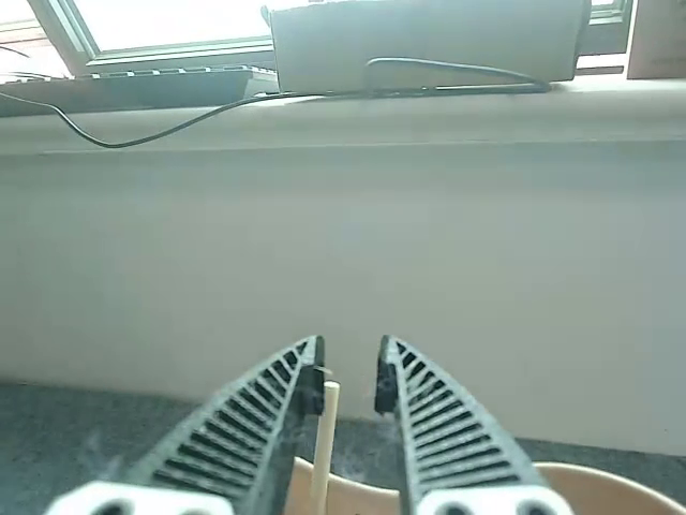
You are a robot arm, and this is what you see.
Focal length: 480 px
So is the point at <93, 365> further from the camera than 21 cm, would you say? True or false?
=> true
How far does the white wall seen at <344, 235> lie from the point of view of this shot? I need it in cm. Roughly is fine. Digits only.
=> 38
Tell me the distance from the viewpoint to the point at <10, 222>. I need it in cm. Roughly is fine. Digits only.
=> 47
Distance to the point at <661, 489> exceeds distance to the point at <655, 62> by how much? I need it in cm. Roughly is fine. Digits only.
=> 5
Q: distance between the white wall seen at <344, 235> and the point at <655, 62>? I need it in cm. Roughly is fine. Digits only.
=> 23
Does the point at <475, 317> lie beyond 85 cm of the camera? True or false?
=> false
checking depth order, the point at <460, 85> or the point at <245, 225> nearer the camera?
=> point at <460, 85>
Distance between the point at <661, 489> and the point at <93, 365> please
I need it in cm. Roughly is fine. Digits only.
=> 48
